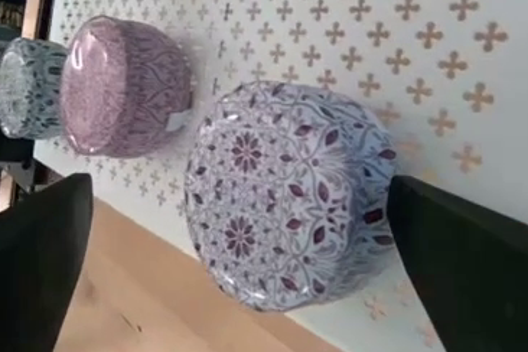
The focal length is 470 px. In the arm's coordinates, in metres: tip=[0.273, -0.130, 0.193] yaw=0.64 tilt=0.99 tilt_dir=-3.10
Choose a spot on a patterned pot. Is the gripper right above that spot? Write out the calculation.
Patterned pot: at (292, 163)
Where the gripper would land: (283, 194)
Offset right in the picture ≈ 0.003 m
Offset up in the picture ≈ 0.008 m
Picture right, in the arm's axes = (cos(yaw), sin(yaw)) = (cos(0.64), sin(0.64)) = (0.802, 0.597)
Picture up, in the arm's axes = (-sin(yaw), cos(yaw)) = (-0.597, 0.802)
Move = offset right × picture right + offset up × picture up = 0.003 × (0.802, 0.597) + 0.008 × (-0.597, 0.802) = (-0.002, 0.008) m
Target = tip + move = (0.273, -0.130) + (-0.002, 0.008) = (0.271, -0.122) m
Distance to move = √((-0.002)² + 0.008²) = 0.008 m
Lined up (within 0.02 m)? 0.008 < 0.02, so yes
